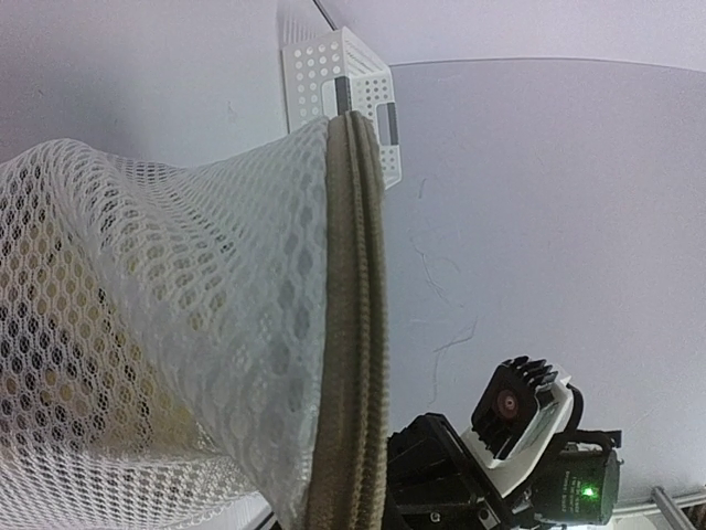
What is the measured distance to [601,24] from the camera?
53.4 cm

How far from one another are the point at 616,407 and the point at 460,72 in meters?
0.83

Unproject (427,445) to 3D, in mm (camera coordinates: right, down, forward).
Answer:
(49, 110, 202)

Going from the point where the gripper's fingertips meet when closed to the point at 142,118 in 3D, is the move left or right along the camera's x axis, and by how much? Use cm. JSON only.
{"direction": "left", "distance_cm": 13.5}

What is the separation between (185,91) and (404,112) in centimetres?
62.8

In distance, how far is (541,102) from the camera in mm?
705

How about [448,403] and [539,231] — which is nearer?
[539,231]

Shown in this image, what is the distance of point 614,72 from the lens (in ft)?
2.11

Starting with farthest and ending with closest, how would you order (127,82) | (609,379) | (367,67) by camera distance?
(609,379), (367,67), (127,82)

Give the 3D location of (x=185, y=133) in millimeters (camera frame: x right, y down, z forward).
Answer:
(-121, -97, 261)

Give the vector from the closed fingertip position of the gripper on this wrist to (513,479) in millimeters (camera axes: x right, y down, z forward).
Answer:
(100, 76, 86)

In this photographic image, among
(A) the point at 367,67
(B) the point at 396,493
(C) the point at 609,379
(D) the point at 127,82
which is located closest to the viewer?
(B) the point at 396,493

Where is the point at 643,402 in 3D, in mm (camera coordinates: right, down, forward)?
(671, 320, 615)

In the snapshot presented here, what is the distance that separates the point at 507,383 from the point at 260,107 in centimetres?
34.0

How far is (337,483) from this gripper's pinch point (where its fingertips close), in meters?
0.03

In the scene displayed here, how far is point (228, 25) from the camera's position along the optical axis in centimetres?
30.1

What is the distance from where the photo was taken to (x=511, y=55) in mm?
713

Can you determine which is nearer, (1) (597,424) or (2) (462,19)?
(2) (462,19)

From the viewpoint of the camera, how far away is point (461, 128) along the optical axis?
758 mm

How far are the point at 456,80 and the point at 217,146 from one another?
2.164 ft

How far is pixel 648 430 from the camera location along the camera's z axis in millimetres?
605

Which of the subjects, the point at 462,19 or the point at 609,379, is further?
the point at 609,379

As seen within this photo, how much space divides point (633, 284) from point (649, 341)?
13.6 cm

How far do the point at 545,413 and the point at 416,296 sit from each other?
62.6 centimetres

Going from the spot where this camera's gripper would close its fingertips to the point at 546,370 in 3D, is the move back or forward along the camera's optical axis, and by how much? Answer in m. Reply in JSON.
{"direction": "forward", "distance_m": 0.073}

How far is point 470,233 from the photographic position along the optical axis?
2.465 feet

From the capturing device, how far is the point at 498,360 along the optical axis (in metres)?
0.73
